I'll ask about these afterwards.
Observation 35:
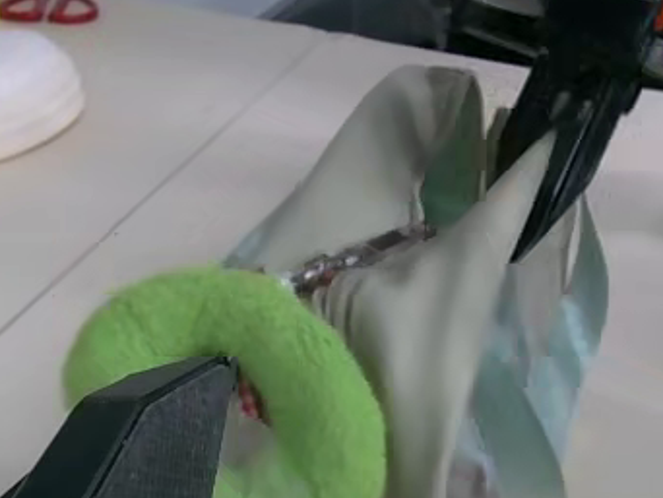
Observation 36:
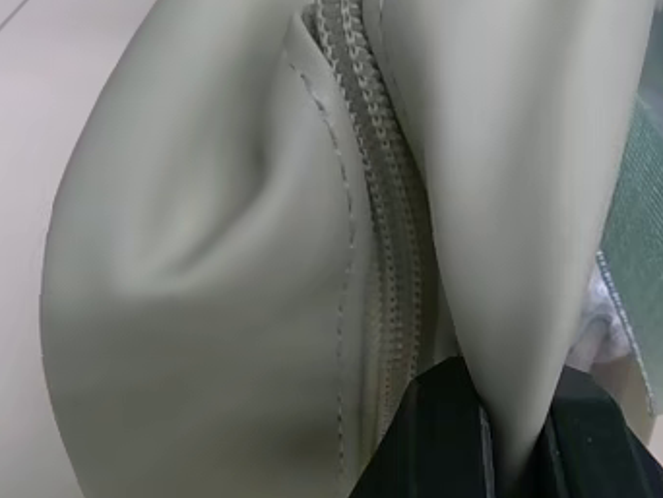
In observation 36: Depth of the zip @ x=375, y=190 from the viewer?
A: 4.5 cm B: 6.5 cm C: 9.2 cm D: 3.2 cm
C
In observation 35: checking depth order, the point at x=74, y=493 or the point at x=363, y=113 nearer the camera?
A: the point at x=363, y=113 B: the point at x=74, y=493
B
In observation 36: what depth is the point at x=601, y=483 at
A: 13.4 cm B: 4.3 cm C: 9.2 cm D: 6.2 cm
D
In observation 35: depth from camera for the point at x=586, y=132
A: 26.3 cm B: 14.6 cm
A
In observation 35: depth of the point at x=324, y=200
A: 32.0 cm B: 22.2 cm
B
